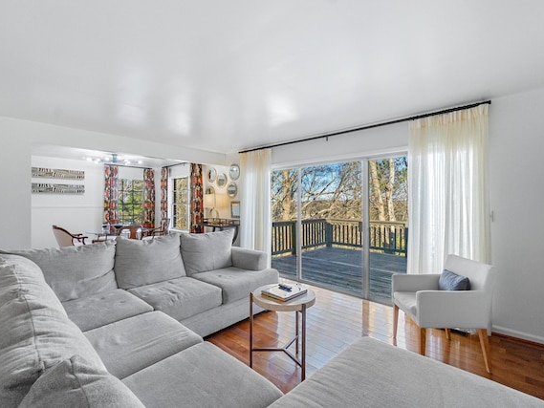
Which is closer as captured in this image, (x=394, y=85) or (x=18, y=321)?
(x=18, y=321)

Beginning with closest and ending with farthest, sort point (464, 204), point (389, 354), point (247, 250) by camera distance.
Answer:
point (389, 354), point (464, 204), point (247, 250)

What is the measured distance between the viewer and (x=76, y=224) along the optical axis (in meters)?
6.35

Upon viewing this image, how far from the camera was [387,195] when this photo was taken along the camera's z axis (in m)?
3.57

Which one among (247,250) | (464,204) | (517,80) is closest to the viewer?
(517,80)

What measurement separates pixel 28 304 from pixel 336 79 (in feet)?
7.86

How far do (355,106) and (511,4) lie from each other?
154 cm

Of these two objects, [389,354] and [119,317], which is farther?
[119,317]

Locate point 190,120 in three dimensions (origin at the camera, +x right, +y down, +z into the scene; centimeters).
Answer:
(-103, -106, 345)

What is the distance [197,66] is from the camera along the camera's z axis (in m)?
2.09

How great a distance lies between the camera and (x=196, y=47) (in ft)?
6.03

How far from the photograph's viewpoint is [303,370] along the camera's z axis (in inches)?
74.4

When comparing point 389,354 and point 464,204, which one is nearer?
point 389,354

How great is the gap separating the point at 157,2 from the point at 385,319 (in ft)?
11.1

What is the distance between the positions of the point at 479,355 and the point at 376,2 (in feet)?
9.12

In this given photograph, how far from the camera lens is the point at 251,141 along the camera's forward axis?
183 inches

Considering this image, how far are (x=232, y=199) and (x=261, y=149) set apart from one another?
1328mm

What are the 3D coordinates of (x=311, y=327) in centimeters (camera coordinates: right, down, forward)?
(41, 127, 277)

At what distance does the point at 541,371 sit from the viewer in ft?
6.65

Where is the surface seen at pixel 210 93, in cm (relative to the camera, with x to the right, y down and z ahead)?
(-58, -106, 259)

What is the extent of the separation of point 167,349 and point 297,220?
3226 mm

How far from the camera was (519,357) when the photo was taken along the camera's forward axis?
2.22 m

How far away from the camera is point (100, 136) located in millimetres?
4011
